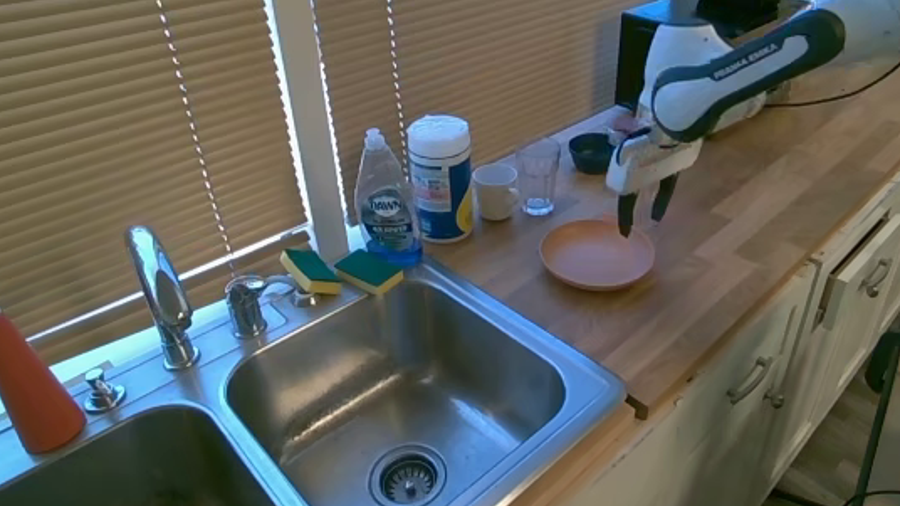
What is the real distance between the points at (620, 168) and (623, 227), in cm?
13.4
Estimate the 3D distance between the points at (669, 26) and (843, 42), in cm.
25.9
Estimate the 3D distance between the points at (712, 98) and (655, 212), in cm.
35.4
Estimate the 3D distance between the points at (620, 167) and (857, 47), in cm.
35.6
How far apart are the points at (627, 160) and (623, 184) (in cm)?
3.8
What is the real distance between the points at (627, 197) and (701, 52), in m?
0.246
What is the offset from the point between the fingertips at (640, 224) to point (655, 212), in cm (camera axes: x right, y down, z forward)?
3.0, -1.9, 1.9
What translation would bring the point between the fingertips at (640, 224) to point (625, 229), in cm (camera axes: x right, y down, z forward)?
-3.3, 0.7, -3.9
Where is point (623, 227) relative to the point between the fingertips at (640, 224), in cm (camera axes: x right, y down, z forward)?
-3.5, 0.4, -3.8
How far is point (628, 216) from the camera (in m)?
1.068
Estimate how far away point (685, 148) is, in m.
1.084
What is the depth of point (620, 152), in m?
0.985
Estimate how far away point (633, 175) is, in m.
1.010
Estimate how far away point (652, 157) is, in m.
1.028
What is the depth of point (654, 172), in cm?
104.6
